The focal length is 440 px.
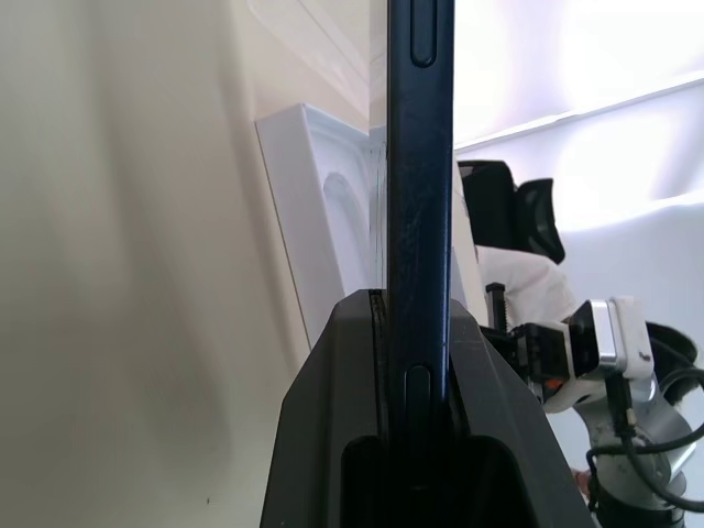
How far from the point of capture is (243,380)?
138 millimetres

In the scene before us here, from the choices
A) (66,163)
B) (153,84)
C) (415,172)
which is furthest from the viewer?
(153,84)

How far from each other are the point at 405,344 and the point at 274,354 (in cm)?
10.5

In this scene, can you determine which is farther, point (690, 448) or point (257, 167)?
point (690, 448)

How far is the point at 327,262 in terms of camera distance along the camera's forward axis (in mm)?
180

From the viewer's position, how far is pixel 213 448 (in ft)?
0.393

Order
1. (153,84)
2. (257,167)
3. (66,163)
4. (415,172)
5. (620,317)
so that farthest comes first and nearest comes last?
(620,317), (257,167), (153,84), (66,163), (415,172)

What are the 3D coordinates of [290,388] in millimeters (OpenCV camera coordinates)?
(-10, 19, 68)

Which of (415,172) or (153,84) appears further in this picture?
(153,84)

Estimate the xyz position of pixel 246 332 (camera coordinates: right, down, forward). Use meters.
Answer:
(-0.035, 0.022, 0.145)

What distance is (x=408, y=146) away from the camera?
0.061m

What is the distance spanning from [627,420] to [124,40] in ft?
1.005

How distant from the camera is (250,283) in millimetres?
153

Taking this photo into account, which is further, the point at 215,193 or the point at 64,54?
the point at 215,193

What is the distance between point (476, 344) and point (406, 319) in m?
0.020

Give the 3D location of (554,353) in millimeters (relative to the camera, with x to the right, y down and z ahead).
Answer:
(131, 56, 276)

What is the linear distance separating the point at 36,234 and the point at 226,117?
3.47 inches

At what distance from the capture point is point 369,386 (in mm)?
66

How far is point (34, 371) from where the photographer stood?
8.3 cm

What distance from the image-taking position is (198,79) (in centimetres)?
14.9

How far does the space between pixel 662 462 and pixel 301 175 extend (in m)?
0.325

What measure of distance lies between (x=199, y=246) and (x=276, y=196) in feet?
0.179

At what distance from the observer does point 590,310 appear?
0.260 meters
